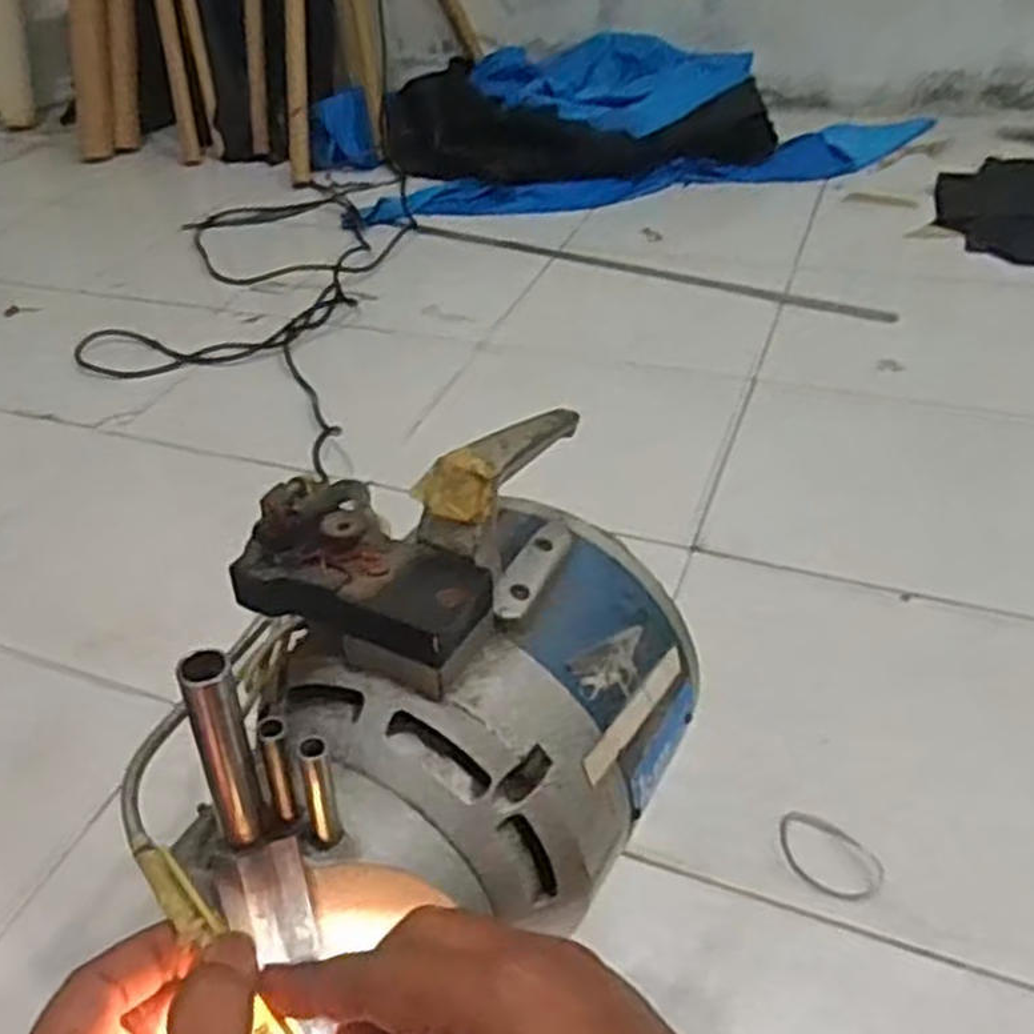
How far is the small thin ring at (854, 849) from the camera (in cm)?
78.0
